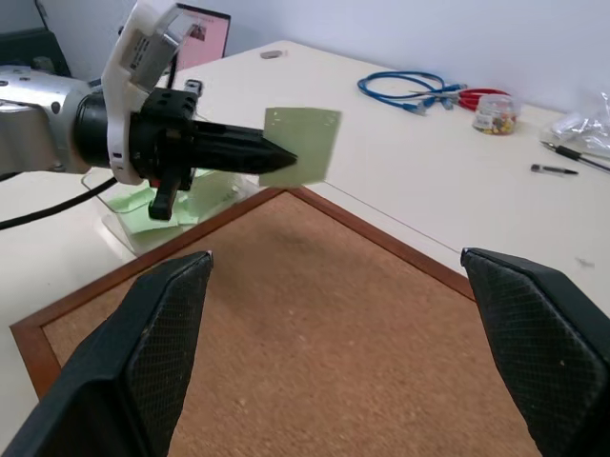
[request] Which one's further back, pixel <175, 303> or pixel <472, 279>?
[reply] pixel <472, 279>
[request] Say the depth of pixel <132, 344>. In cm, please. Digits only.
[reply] 6.0
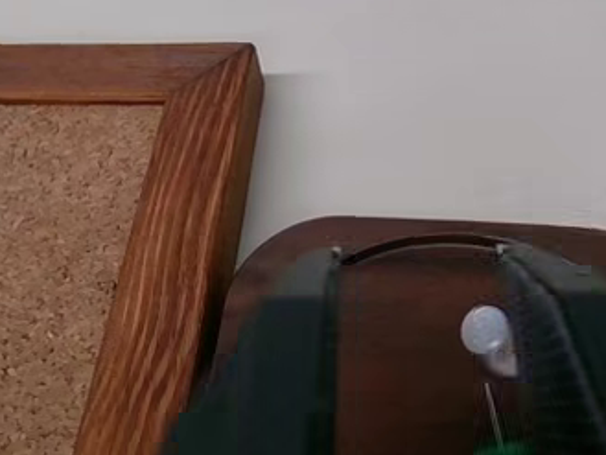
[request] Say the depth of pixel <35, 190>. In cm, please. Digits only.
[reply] 16.7
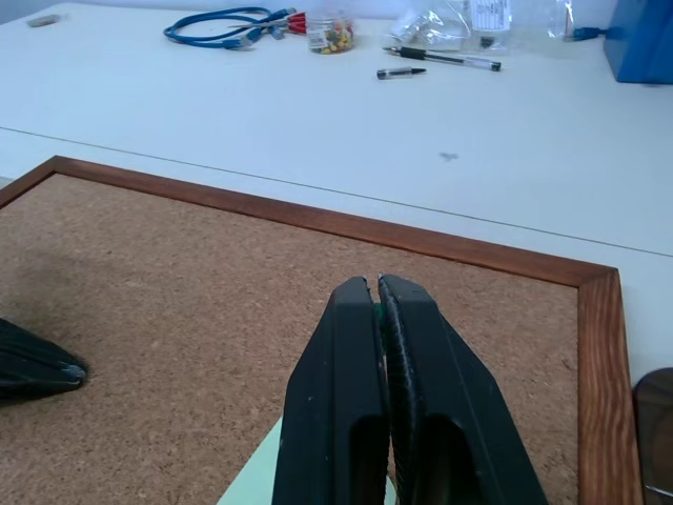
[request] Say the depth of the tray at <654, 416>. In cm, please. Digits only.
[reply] 15.1
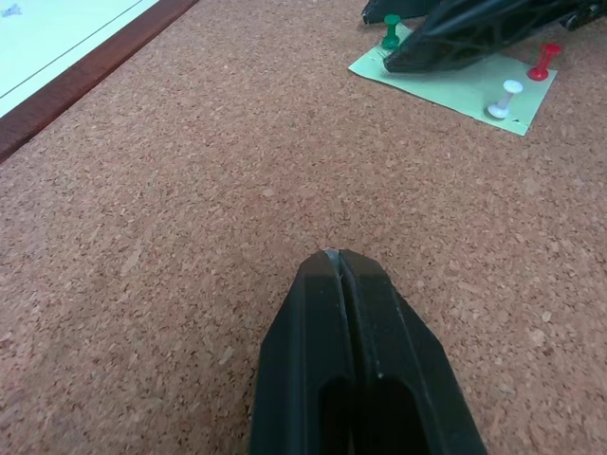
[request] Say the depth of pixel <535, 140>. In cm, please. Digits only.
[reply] 13.5
